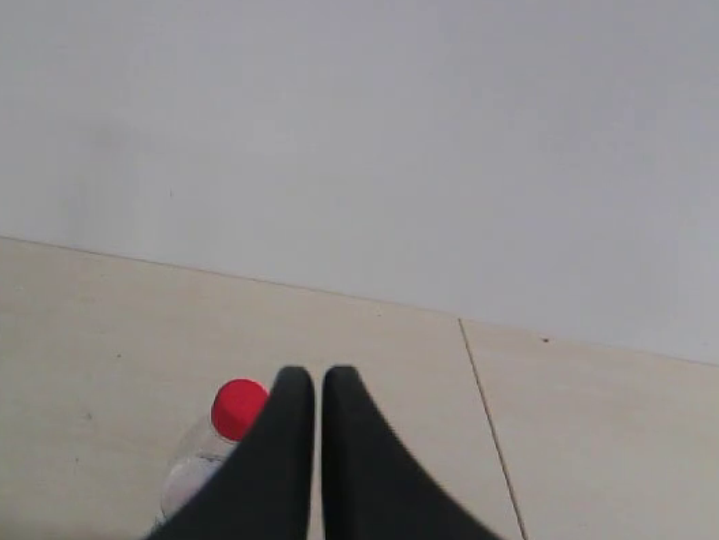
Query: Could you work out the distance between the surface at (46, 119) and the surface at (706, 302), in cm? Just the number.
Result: 80.7
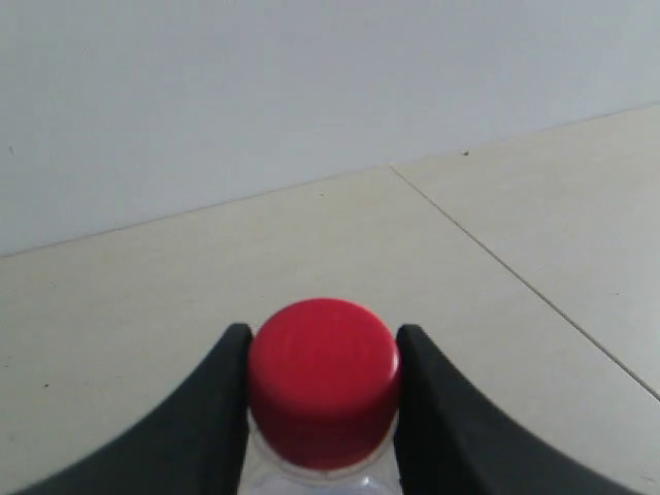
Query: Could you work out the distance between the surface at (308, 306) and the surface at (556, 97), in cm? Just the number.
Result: 70.7
